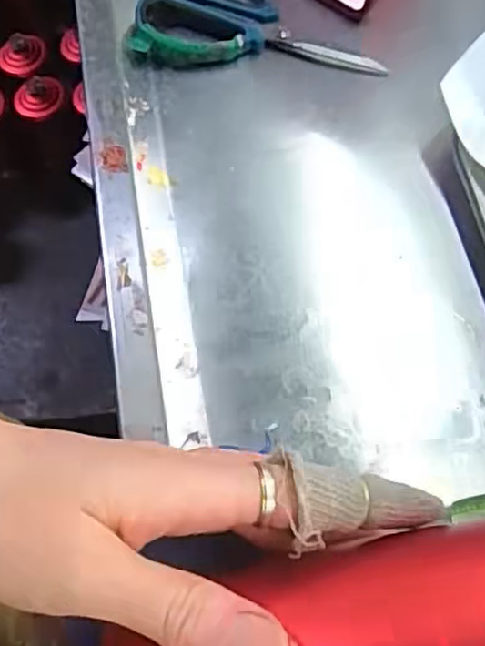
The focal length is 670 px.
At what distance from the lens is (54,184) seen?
1049 mm

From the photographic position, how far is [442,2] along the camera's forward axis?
0.466m

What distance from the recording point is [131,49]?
432 mm

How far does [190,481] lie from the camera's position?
0.663ft

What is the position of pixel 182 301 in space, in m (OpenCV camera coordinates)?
(-0.034, -0.012, 0.363)

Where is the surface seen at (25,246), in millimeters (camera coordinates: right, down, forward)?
(-365, -128, 1078)

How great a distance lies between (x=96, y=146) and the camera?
1.324ft

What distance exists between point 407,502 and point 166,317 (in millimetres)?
174

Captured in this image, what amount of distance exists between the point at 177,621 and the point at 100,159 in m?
0.290

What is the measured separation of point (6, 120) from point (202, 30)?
670 mm

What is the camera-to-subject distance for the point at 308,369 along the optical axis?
0.353 m

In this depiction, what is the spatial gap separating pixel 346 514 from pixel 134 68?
1.072 feet

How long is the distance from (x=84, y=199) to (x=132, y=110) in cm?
67.0

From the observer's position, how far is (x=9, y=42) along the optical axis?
3.319ft

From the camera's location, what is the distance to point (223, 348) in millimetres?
353

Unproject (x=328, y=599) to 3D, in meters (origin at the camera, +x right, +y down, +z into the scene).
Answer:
(0.025, 0.084, 0.207)

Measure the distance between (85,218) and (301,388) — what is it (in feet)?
2.615

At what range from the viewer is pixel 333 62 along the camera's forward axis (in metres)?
0.442
